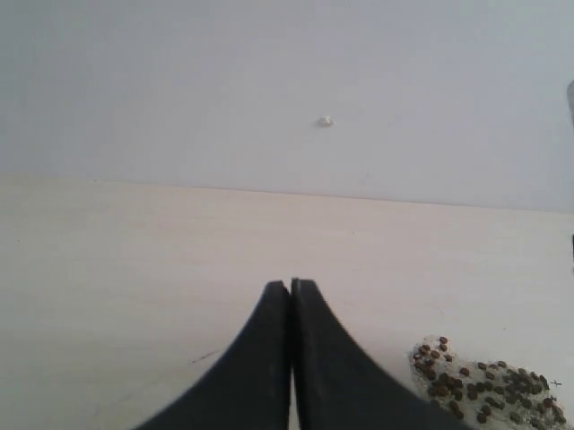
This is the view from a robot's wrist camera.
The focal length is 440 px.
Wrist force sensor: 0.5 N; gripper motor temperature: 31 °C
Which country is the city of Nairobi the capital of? Nairobi is the capital of Kenya.
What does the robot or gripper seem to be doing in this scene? Possibly reaching for something on the table
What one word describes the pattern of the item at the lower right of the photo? Speckled
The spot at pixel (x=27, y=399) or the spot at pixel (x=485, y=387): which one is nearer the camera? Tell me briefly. Should be the spot at pixel (x=27, y=399).
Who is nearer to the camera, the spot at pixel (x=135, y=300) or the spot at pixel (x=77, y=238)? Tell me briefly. Should be the spot at pixel (x=135, y=300).
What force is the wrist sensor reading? The wrist force sensor reads 0.5 N.
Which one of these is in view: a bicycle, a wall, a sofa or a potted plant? Wall
